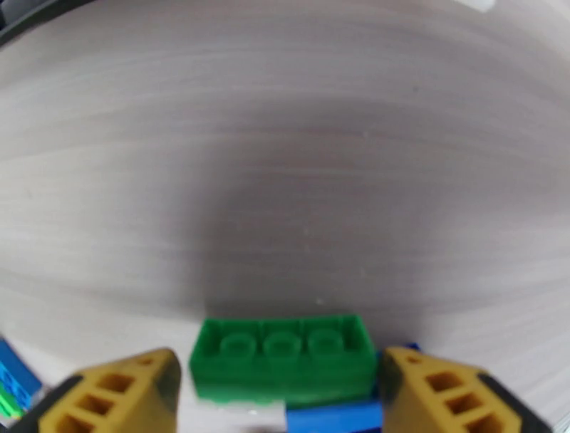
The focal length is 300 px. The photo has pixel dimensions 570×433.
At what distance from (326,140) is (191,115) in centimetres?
5.2

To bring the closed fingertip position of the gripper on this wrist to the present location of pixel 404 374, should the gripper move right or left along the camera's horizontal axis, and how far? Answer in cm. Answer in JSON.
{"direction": "right", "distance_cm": 3.2}

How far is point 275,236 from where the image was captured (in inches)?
4.40

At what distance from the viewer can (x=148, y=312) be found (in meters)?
0.117

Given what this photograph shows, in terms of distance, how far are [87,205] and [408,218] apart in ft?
0.445

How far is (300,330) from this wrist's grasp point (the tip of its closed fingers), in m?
0.016

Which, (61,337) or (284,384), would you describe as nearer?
(284,384)

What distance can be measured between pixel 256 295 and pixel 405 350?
61mm

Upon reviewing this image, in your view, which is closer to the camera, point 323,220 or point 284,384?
point 284,384

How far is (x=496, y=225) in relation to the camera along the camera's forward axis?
11.2 cm

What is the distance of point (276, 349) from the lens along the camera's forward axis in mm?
93

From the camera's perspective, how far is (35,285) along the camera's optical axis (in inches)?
4.58

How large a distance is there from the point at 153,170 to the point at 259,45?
64 millimetres

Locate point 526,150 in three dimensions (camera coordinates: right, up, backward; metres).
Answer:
(0.124, 0.035, -0.106)

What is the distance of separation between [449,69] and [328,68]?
2.21 inches

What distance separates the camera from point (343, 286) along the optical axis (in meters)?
0.115

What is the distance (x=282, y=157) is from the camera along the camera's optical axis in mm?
107

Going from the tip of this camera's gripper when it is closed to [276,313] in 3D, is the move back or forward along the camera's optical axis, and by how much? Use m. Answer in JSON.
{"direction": "forward", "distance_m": 0.027}

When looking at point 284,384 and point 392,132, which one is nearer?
point 284,384

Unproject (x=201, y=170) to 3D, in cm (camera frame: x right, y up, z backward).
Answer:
(-3.0, 1.8, -10.8)

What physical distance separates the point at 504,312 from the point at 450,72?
126mm

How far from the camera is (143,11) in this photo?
0.096 meters

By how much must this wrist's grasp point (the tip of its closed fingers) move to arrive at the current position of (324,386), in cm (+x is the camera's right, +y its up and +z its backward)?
(1.1, -0.3, 0.9)

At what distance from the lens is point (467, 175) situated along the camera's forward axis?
108 mm

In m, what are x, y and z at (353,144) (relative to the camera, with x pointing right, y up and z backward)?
(0.027, 0.027, -0.106)
